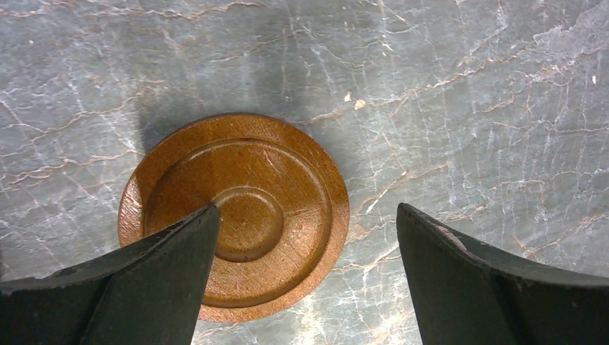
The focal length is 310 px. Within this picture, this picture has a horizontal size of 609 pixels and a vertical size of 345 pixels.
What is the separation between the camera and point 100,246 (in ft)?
0.48

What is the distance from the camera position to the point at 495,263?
0.08 metres

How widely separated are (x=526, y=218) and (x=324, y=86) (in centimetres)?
17.6

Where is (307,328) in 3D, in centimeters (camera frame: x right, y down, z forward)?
(-0.1, 9.7, 19.3)

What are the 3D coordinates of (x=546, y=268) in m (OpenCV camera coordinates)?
(0.058, 0.023, 0.075)

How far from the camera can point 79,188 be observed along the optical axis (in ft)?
0.45

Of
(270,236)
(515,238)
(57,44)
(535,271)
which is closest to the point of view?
(535,271)

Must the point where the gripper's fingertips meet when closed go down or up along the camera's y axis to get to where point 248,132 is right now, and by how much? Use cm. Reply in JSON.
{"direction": "up", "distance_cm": 3.7}

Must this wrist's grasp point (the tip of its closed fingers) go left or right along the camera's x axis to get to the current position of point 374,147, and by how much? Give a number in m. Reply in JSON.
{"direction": "right", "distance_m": 0.037}

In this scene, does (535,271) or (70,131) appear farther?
(70,131)

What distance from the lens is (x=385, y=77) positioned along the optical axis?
0.16 m

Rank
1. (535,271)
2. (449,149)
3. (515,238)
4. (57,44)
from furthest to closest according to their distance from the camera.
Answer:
(515,238), (449,149), (57,44), (535,271)

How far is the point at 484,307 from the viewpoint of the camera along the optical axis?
0.07m

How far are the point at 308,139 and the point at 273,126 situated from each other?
18 mm

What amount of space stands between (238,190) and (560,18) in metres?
0.20

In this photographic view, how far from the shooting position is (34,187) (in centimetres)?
13.2

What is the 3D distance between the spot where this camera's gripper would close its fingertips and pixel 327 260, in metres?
0.04

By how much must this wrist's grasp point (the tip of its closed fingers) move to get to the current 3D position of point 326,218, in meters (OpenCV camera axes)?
(0.011, 0.005, 0.015)

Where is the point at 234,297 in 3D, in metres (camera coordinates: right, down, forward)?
(-0.039, 0.065, 0.162)

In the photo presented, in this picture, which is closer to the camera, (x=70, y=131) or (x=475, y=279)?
(x=475, y=279)

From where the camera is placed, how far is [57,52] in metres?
0.12

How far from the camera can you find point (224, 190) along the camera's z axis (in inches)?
5.80

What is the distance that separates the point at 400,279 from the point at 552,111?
5.70 inches

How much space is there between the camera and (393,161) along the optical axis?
0.574 feet

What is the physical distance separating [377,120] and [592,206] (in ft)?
0.65

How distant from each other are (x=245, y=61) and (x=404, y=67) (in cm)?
8.1

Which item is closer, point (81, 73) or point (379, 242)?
point (81, 73)
